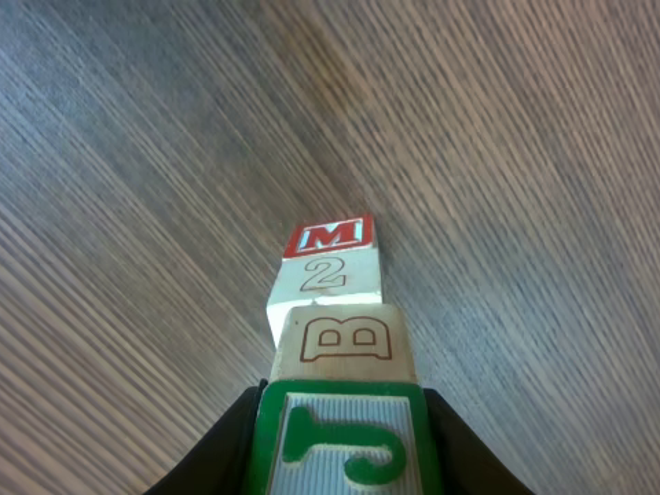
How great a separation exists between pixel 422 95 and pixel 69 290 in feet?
0.54

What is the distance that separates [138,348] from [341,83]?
0.471ft

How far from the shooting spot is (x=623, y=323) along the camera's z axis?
177 mm

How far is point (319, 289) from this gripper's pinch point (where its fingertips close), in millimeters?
34

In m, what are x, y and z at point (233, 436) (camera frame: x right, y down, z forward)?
(-0.015, 0.030, 0.071)

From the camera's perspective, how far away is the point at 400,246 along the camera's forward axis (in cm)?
17.2

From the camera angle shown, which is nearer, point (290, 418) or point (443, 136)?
point (290, 418)

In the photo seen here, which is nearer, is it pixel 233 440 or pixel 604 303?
pixel 233 440

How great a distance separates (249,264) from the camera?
0.18 meters

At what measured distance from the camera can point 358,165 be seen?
0.525ft

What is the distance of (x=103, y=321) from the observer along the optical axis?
196 millimetres

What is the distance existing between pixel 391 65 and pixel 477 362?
0.13 meters

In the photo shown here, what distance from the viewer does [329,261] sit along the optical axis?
13.4 cm

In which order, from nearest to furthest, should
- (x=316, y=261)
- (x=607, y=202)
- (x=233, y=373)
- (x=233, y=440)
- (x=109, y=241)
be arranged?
(x=233, y=440)
(x=316, y=261)
(x=607, y=202)
(x=109, y=241)
(x=233, y=373)

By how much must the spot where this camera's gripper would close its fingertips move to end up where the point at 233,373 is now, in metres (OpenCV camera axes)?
(-0.046, 0.022, 0.108)

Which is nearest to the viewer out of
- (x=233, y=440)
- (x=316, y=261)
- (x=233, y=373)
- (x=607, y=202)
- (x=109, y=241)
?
(x=233, y=440)

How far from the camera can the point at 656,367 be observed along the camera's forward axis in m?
0.18

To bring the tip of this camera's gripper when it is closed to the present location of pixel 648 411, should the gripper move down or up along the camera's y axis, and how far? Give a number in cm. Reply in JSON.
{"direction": "down", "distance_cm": 3.9}

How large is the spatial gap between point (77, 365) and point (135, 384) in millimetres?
27

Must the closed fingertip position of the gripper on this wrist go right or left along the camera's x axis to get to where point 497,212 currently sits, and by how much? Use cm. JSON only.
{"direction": "right", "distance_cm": 5.9}

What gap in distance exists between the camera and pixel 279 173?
0.536 ft

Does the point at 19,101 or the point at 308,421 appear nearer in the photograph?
the point at 308,421

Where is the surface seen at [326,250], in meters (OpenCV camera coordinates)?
(-0.001, 0.001, 0.142)

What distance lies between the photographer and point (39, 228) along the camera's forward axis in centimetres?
18.0

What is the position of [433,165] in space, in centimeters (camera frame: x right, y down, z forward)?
(3.7, -2.9, 15.8)

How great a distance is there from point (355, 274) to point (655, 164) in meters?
0.12

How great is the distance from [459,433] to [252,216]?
119 mm
